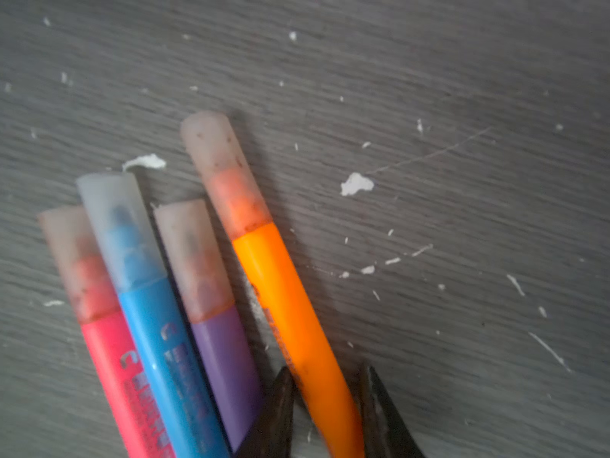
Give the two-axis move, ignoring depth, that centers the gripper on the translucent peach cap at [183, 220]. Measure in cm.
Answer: left 4.5 cm, up 5.4 cm
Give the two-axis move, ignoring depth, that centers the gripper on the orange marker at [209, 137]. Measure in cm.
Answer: left 3.6 cm, up 7.6 cm
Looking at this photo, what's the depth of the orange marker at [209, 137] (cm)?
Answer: around 8.0 cm
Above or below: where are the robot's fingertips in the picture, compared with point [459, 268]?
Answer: below
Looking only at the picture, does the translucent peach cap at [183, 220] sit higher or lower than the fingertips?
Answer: higher
